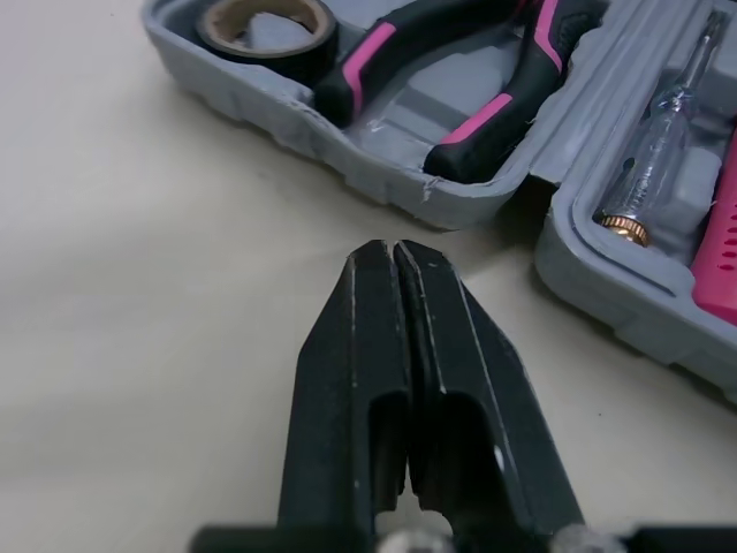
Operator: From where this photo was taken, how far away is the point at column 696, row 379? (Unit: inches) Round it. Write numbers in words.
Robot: Four inches.
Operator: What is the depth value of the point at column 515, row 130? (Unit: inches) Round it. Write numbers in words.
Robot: Five inches.
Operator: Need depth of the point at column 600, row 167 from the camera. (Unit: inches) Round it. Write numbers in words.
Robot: Five inches.
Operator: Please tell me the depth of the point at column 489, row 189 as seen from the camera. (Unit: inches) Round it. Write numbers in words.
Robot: Four inches.
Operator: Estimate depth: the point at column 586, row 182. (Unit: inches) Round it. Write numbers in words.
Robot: Four inches.
